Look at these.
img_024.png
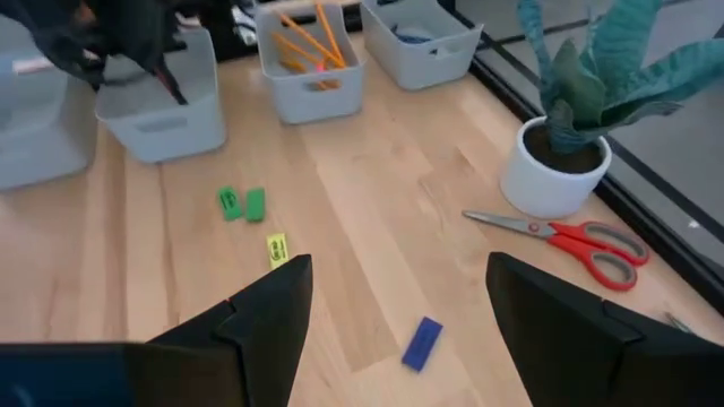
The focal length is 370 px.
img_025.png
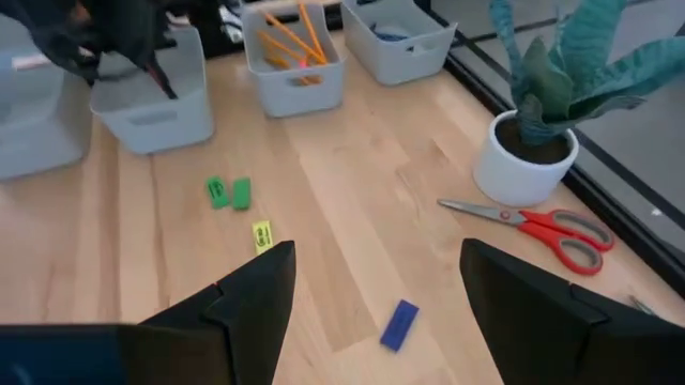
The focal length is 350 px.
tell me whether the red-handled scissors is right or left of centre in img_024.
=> Right.
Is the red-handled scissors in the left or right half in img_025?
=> Right.
